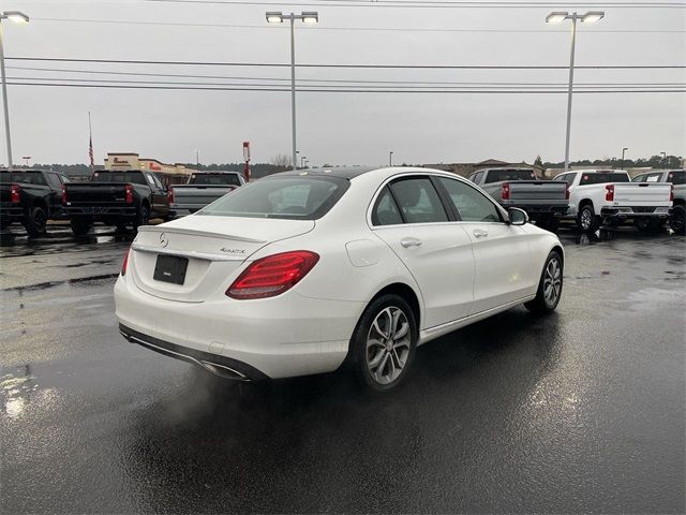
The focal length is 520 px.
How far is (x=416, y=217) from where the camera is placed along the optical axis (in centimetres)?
419

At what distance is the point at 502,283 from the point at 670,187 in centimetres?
1261

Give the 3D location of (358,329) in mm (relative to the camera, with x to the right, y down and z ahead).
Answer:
(104, 482, 3459)

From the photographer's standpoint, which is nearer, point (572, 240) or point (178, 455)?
point (178, 455)

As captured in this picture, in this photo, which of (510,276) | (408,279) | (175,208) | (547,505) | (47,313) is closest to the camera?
(547,505)

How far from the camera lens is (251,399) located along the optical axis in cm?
366

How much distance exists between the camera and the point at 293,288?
309cm

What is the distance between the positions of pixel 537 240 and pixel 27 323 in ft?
18.4

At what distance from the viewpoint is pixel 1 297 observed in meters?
6.94

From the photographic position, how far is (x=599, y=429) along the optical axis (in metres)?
3.24

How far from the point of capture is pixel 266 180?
4.57 meters

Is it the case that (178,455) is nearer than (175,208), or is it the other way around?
(178,455)

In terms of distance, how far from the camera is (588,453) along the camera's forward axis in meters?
2.96

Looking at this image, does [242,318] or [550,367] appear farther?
[550,367]

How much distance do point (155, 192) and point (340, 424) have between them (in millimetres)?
15340

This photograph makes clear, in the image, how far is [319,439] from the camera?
3.11 m

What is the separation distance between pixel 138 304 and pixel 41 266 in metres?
7.26

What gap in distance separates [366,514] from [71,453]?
1.73 meters

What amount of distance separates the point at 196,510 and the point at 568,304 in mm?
5453

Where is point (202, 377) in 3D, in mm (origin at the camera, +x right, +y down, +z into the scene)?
(-1109, 941, 4086)

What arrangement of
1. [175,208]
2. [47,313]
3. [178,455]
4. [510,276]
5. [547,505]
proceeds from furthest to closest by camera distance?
[175,208] → [47,313] → [510,276] → [178,455] → [547,505]

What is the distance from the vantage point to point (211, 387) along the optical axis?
12.7 ft

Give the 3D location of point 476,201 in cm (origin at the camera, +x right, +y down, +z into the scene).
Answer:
(131, -55, 509)
